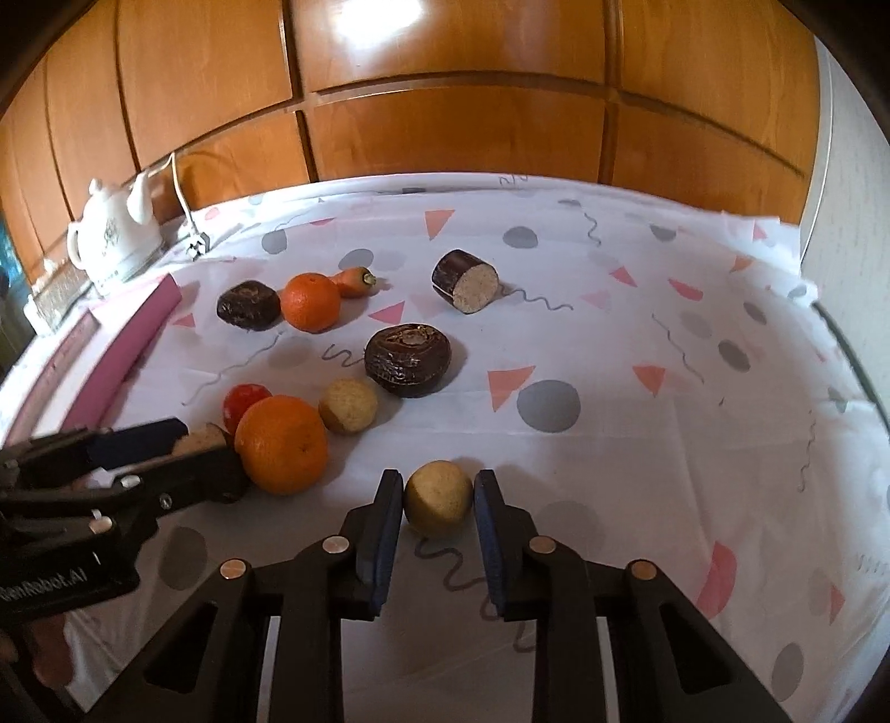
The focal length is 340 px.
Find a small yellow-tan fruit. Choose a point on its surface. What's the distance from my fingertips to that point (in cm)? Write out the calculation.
Where the fingertips would meet: at (439, 482), depth: about 12.9 cm
Small yellow-tan fruit: at (437, 498), depth: about 11.0 cm
Ahead = object depth - fingertip depth = 11.0 - 12.9 = -1.9 cm
Right of the fingertips: about -0.1 cm
Down from the fingertips: about 0.0 cm
Straight-line distance = sqrt(ahead^2 + right^2 + down^2) = sqrt((-1.9)^2 + (-0.1)^2 + 0.0^2) = 1.9 cm
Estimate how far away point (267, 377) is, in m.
0.186
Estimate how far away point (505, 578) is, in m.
0.070
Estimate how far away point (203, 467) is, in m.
0.101
